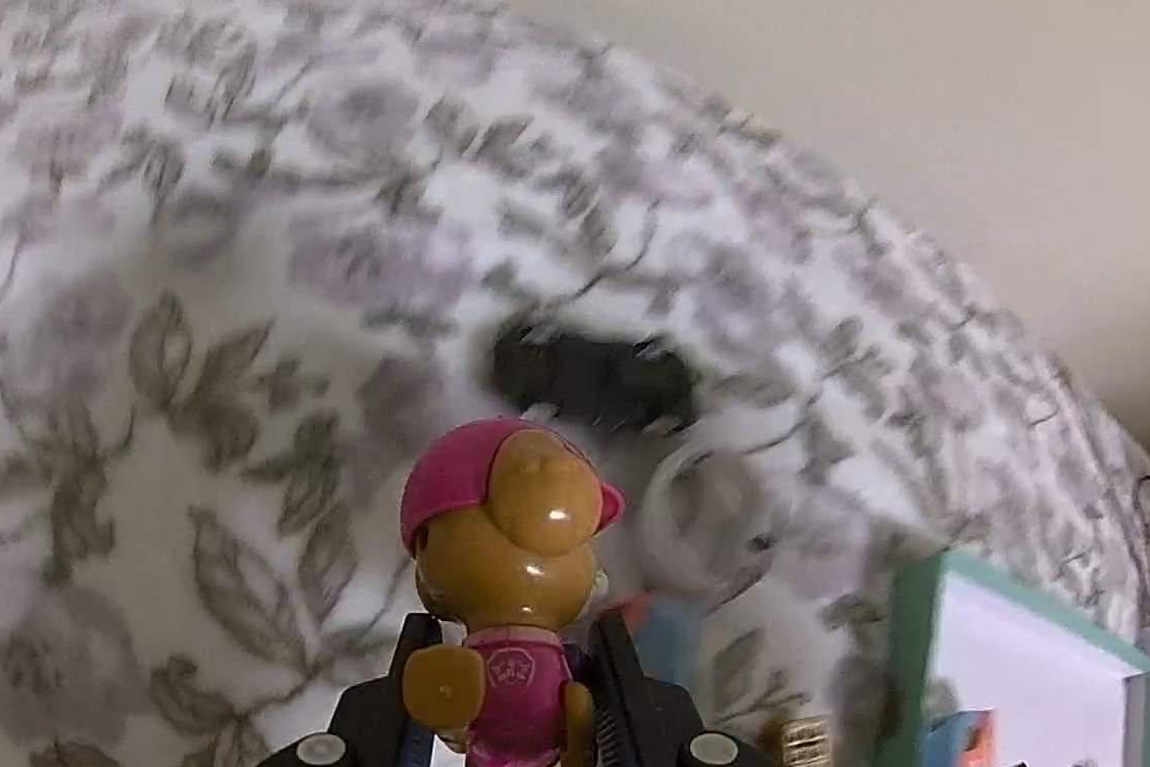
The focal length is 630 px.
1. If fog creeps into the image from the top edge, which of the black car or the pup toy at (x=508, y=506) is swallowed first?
The black car
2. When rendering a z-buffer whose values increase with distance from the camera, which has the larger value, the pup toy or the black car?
The black car
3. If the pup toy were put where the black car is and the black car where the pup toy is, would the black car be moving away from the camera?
No
